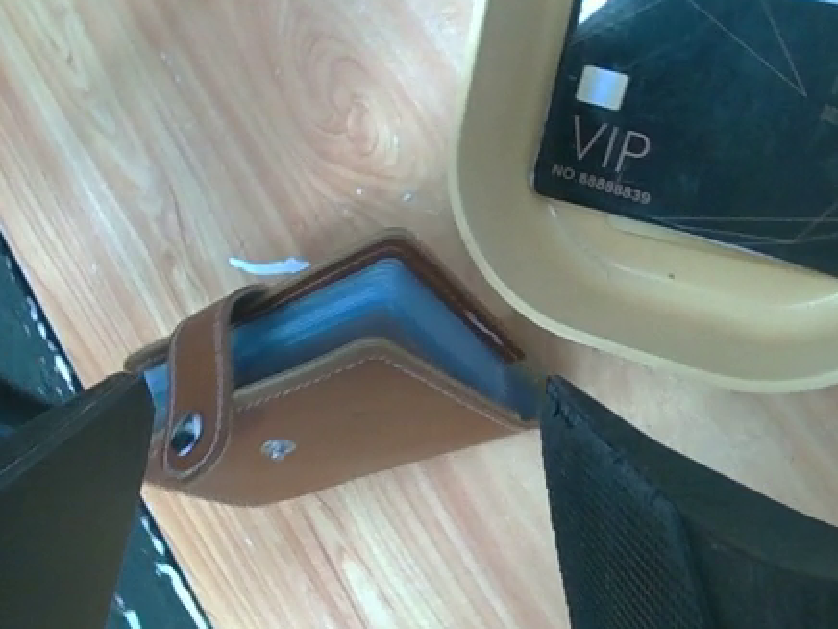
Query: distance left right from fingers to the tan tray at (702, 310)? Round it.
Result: right by 9 centimetres
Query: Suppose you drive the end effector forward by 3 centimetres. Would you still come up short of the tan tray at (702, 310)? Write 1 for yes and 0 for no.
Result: 1
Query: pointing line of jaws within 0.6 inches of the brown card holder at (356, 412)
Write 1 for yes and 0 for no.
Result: 0
